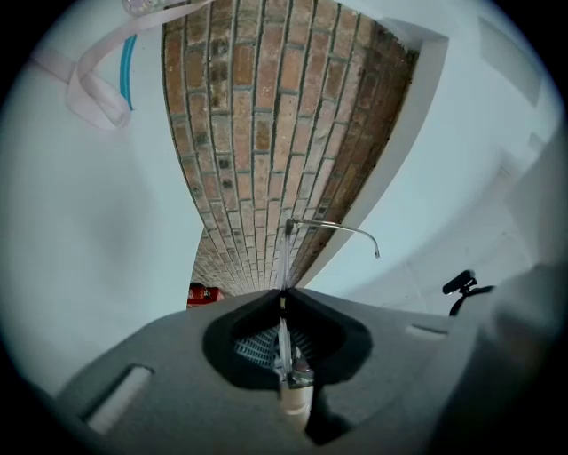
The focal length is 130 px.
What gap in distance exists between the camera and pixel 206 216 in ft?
1.757

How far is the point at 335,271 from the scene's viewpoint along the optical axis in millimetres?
935

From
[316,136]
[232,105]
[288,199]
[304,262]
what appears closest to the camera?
[232,105]

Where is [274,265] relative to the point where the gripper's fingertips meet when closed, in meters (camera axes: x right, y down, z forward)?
(-0.086, 0.261, 0.939)

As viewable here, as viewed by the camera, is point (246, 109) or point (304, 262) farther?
point (304, 262)

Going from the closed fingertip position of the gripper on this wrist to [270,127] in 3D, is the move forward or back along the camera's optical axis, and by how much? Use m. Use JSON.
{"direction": "forward", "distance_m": 0.215}

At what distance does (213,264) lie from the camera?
88.4cm

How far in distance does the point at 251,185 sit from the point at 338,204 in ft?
1.361

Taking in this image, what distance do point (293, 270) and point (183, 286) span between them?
97.4 centimetres

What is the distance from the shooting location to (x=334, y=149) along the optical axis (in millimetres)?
403

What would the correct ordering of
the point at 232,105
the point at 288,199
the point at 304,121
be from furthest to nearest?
the point at 288,199, the point at 304,121, the point at 232,105

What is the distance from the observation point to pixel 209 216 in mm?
538

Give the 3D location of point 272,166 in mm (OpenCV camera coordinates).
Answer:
(-38, -198, 422)

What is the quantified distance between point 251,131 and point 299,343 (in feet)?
1.455

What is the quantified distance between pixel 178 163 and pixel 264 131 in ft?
0.942

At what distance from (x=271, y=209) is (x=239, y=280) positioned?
0.962 metres

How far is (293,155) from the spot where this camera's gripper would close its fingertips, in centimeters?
40.7

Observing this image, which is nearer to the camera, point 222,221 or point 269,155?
point 269,155

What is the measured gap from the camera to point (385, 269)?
85.4 centimetres

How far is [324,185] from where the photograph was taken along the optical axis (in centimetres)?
51.7

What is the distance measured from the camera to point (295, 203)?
1.881 ft

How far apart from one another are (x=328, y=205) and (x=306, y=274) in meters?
0.871

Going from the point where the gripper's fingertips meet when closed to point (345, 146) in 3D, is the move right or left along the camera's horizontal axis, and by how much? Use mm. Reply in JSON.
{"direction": "right", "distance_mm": 202}

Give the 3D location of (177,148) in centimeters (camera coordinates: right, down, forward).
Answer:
(-32.3, -23.3, 30.6)

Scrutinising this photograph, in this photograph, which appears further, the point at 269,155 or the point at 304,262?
the point at 304,262

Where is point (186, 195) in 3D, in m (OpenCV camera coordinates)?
(-0.349, -0.112, 0.412)

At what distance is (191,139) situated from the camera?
11.77 inches
